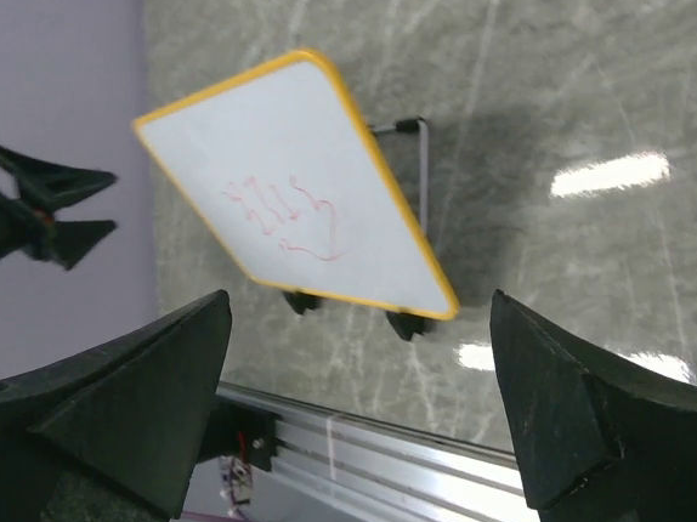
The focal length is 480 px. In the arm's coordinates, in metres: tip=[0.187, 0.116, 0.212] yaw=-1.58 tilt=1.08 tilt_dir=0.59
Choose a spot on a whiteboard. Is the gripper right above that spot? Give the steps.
Whiteboard: pixel (272, 154)
Going straight down, the gripper lands at: (615, 260)
Error right in the picture ~ -0.190 m
Error up in the picture ~ 0.070 m
Picture right, in the arm's axes = (cos(yaw), sin(yaw)) = (cos(-1.58), sin(-1.58)) = (-0.009, -1.000)
Picture up, in the arm's axes = (-sin(yaw), cos(yaw)) = (1.000, -0.009)
Move = error right * picture right + error up * picture up = -0.190 * (-0.009, -1.000) + 0.070 * (1.000, -0.009) = (0.072, 0.189) m
Target = tip + move = (0.187, 0.116) + (0.072, 0.189) = (0.259, 0.305) m
Length of the move = sqrt(0.072**2 + 0.189**2) = 0.202 m
Lined up (within 0.02 m)? 0.202 >= 0.02, so no
